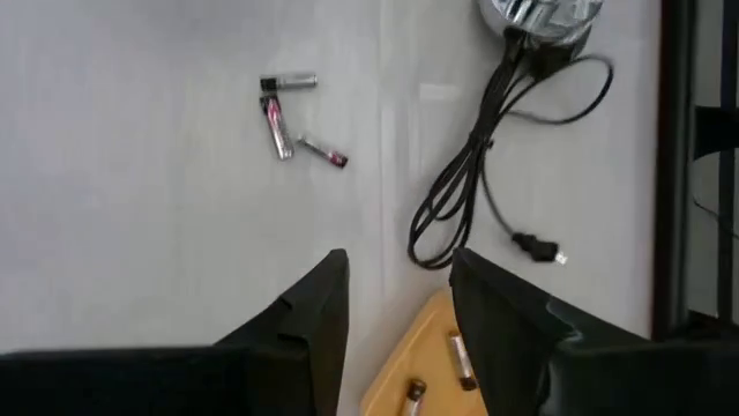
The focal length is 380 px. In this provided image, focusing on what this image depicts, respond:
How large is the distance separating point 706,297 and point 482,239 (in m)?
0.24

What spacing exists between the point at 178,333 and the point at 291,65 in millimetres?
223

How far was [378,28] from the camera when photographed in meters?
0.31

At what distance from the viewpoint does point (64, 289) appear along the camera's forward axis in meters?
0.27

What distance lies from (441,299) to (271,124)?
0.643 feet

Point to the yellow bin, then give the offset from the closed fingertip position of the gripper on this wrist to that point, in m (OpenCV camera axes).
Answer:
[433,370], offset (0.043, 0.116, 0.203)

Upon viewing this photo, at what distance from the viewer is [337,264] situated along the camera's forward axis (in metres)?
0.09

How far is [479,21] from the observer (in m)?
0.33

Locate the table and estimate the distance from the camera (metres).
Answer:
[398,277], 0.315 metres

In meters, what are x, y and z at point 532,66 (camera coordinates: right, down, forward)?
(0.139, -0.120, 0.317)

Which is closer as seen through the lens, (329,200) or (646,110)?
(329,200)

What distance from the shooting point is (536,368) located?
6.4cm

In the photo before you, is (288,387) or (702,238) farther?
(702,238)

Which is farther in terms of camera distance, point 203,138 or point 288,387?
point 203,138

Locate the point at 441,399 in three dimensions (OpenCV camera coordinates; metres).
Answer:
(0.061, 0.161, 0.317)

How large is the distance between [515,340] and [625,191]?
14.26 inches

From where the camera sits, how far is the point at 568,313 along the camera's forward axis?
0.07m

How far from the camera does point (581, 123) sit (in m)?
0.35

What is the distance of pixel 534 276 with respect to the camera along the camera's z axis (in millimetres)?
340
